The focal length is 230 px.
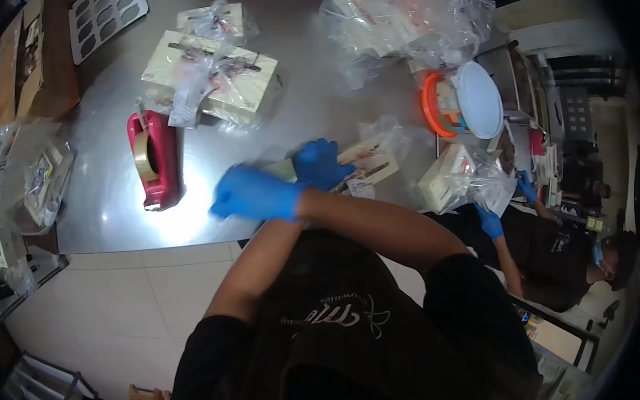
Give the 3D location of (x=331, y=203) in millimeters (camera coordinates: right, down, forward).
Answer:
(13, 4, 278)

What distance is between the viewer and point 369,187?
1.731 ft

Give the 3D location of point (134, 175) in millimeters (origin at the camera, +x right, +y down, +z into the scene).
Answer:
(-425, -57, 405)

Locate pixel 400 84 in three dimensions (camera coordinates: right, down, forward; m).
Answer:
(0.249, -0.346, 0.609)

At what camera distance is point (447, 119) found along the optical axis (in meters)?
0.58

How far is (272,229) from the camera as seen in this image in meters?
0.37

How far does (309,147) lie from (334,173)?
0.08m

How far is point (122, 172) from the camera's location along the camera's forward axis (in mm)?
392

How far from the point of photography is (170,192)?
40.6cm

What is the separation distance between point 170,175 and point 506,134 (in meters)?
1.34

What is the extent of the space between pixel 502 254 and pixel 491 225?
12.5 centimetres

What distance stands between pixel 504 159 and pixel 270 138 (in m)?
1.00

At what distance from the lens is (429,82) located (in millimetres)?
612

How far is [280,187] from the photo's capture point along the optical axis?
0.27 meters

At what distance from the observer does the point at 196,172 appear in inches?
17.91

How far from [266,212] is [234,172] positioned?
0.232 feet

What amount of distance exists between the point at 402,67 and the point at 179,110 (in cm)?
61.5

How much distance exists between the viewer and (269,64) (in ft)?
1.10
